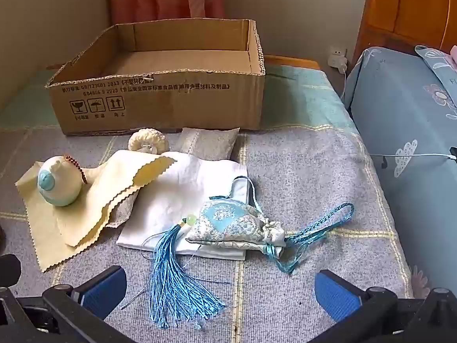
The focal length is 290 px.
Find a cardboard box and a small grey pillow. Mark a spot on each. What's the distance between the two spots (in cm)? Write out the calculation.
Cardboard box: pixel (167, 73), depth ~ 27.4 cm
Small grey pillow: pixel (208, 144), depth ~ 29.7 cm
Gap in the image plane ~ 8.3 cm
Depth gap = 29.7 - 27.4 = 2.3 cm
Total distance = sqrt(gap in the image plane**2 + depth gap**2) = sqrt(8.3**2 + 2.3**2) = 8.6 cm
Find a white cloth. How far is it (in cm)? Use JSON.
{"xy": [177, 194], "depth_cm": 25.6}
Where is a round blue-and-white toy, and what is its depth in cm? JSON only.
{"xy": [59, 178], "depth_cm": 23.3}
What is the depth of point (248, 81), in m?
0.282
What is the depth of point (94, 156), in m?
0.311
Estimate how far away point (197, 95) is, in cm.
29.5
